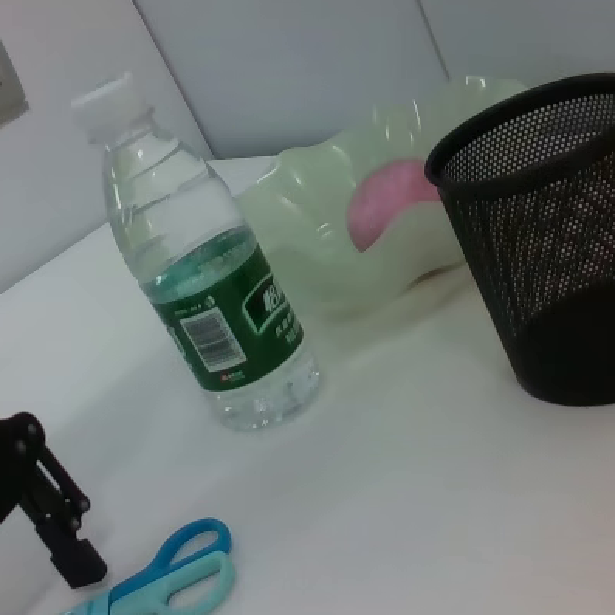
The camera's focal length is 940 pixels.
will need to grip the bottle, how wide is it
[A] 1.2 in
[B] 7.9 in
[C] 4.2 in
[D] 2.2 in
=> [D]
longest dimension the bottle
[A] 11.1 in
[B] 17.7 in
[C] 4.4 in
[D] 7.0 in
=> [D]
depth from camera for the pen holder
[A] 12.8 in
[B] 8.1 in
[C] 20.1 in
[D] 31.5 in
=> [A]
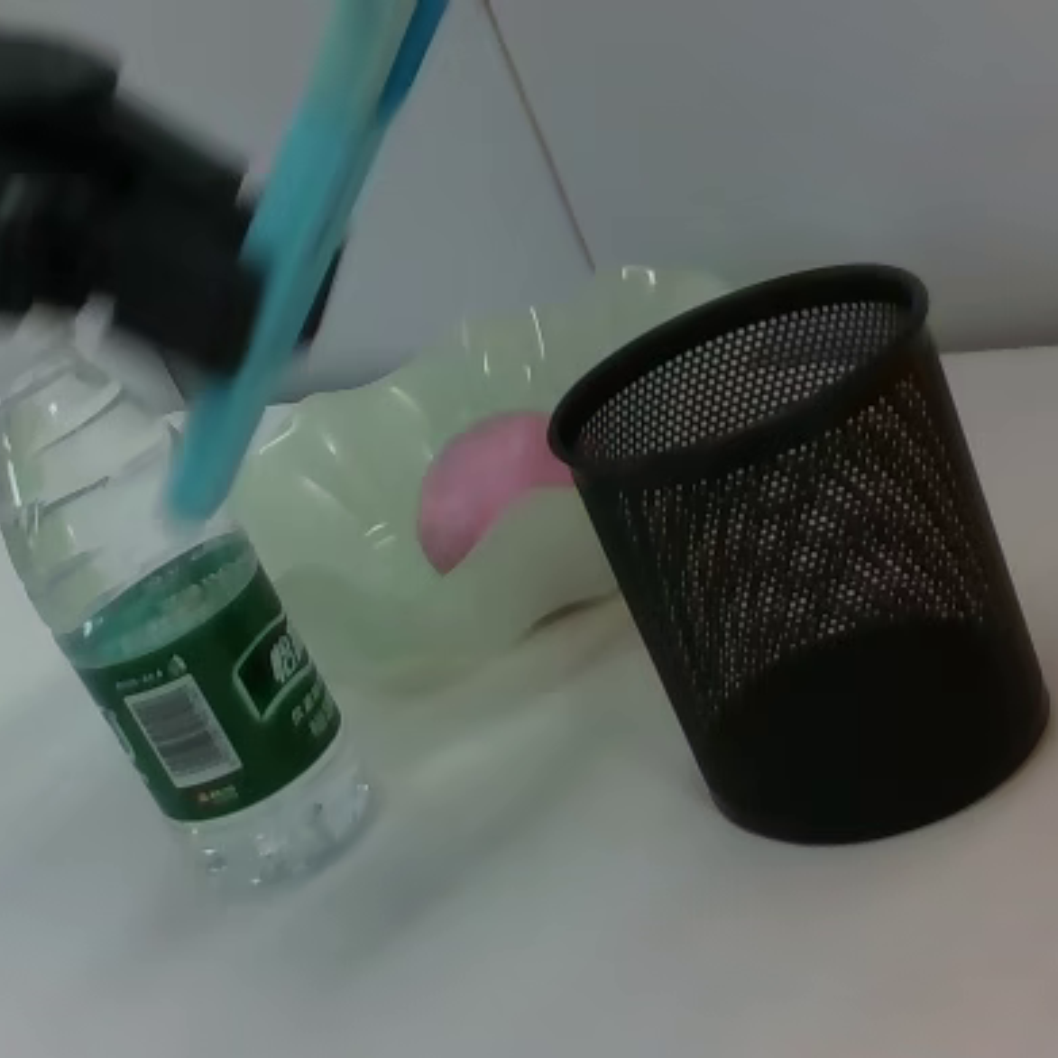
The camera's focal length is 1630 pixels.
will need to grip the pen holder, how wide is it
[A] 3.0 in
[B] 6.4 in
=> [A]
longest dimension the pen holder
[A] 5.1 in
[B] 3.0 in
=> [A]
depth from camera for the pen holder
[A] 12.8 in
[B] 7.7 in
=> [A]
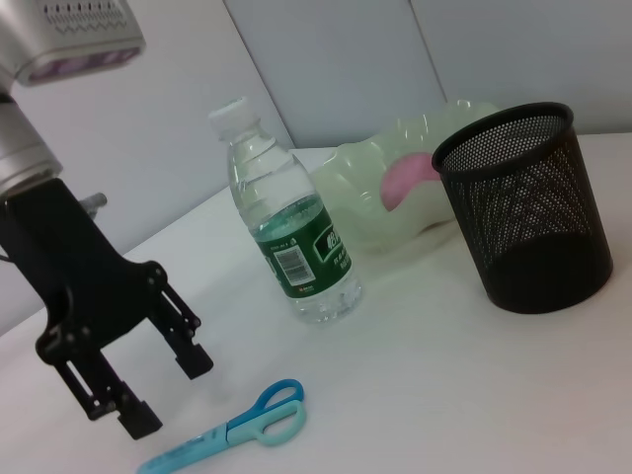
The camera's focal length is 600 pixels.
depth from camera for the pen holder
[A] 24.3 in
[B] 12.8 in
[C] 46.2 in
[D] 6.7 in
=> [B]
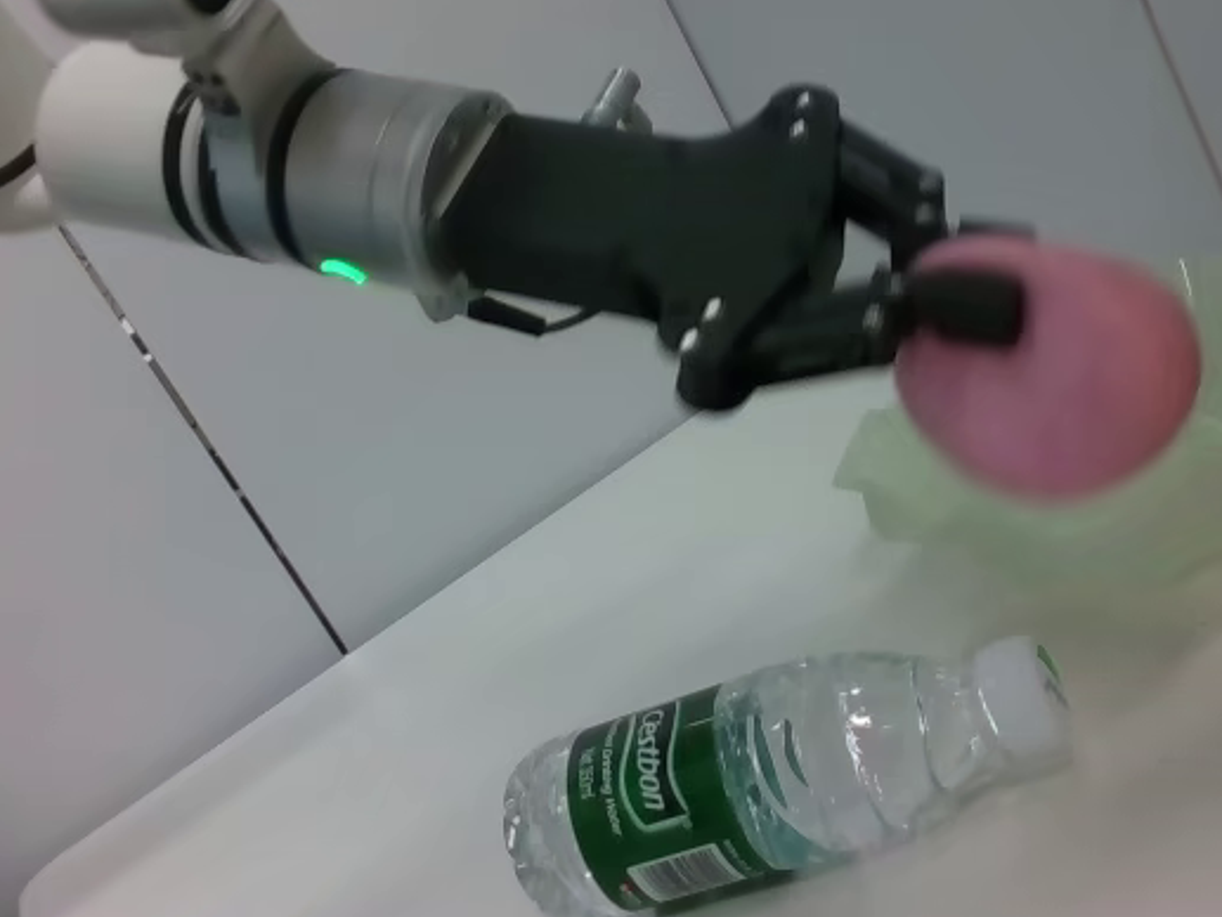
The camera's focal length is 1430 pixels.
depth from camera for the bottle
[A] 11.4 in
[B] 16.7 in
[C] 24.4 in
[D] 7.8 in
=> [B]
